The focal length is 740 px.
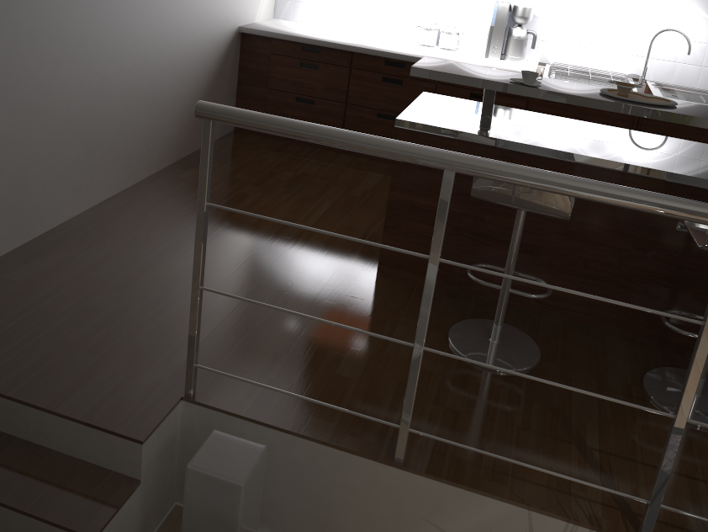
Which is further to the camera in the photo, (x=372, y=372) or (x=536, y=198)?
(x=372, y=372)

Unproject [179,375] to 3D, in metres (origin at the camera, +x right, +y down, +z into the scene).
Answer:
(-0.63, 0.39, 2.75)

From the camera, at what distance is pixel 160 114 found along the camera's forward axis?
4.36m

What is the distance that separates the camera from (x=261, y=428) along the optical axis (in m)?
2.59

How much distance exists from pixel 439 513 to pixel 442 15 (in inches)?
152

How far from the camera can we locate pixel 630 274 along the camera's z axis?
3.34 metres

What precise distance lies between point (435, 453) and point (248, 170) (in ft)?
8.80

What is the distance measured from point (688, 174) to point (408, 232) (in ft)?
4.11

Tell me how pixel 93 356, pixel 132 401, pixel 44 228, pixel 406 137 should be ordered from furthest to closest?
1. pixel 44 228
2. pixel 406 137
3. pixel 93 356
4. pixel 132 401

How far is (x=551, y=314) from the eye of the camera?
3.52 metres

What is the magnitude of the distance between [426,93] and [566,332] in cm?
142

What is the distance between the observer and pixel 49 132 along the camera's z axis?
3.40m

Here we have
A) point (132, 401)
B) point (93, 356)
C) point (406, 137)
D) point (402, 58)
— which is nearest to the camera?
point (132, 401)

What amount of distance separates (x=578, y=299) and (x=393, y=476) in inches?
55.3

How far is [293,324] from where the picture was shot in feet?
10.3

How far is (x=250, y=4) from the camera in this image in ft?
17.0

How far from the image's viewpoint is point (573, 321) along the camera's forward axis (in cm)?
350

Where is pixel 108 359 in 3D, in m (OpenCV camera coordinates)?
(-0.90, 0.34, 2.77)

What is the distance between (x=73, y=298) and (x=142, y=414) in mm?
817

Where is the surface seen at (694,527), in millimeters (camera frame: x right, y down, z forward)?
(1043, 785, 2430)

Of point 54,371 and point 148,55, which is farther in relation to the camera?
point 148,55

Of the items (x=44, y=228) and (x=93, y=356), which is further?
(x=44, y=228)

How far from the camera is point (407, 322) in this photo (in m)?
3.29
